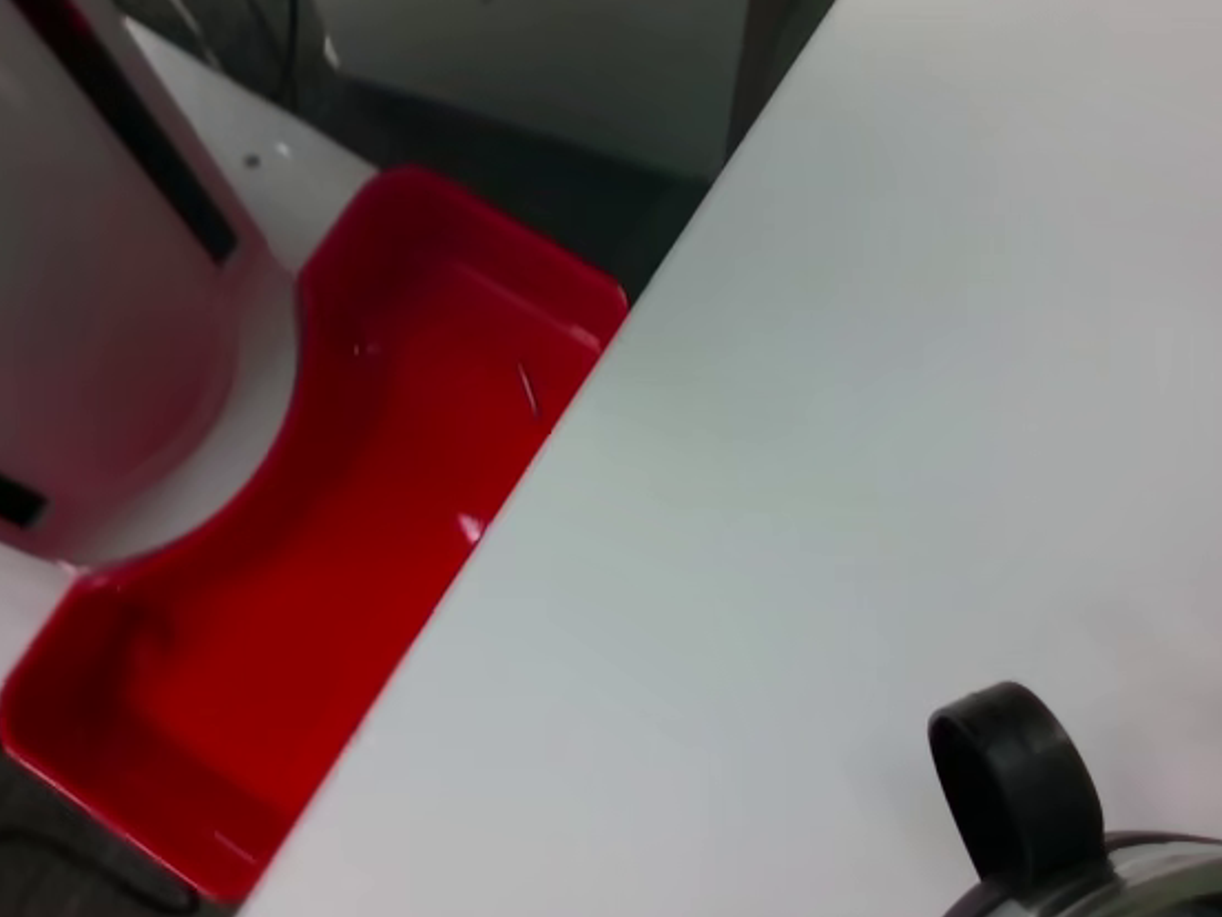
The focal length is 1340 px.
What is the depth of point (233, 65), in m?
1.271
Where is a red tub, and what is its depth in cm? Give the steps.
Position in the image: (288, 636)
Edge pixels: (103, 823), (499, 218)
Apparent size = √((499 − 103)² + (823 − 218)²) = 723 px
True size ≈ 37.0 cm
Depth = focal length × true size ÷ apparent size = 1340 × 37.0 ÷ 723 = 68.6 cm
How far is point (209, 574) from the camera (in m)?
0.744
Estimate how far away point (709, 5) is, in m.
0.809
